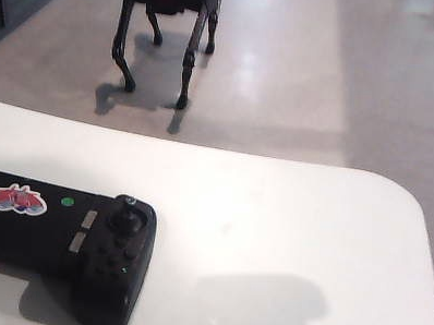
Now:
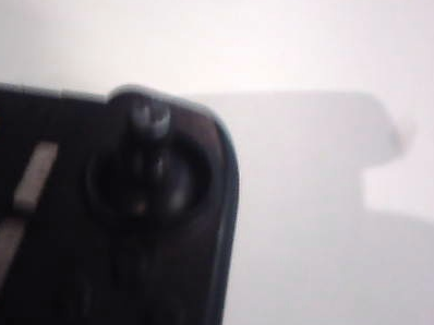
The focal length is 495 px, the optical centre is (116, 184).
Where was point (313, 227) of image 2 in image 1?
[186, 253]
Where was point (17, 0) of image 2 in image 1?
[73, 155]
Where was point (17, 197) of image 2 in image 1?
[82, 225]
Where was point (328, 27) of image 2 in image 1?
[207, 182]
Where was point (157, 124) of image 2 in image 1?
[131, 203]
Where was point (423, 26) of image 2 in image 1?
[246, 186]
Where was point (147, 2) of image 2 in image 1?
[132, 163]
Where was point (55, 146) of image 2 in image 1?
[95, 212]
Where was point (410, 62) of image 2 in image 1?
[236, 200]
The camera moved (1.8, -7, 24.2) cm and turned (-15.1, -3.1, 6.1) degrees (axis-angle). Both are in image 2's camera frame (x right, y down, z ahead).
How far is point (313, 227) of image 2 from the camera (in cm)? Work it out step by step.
In image 1: (186, 253)
Lens distortion: small
Corrected for the turn = (186, 253) rotated by (15.1, 3.1, -6.1) degrees = (214, 113)
Parallax in y = 113 - 227 = -114 px
Pixels from centre = 113 - 184 = -71 px
Depth = (focal length · move down - pixels from centre · move ahead) / parallax = (495 · (-7) - (-71) · 24.2) / (-114) = (-3465 - (-1718.2)) / (-114) = -1746.8 / (-114) = 15.3 cm
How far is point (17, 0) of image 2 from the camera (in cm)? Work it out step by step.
In image 1: (73, 155)
Lens distortion: small
Corrected for the turn = (73, 155) rotated by (15.1, 3.1, -6.1) degrees = (88, 23)
Parallax in x = 88 - 17 = 71 px
Pixels from centre = 88 - 116 = -28 px
Depth = (focal length · move right - pixels from centre · move ahead) / parallax = (495 · 1.8 - (-28) · 24.2) / 71 = (891 - (-677.6)) / 71 = 1568.6 / 71 = 22.1 cm
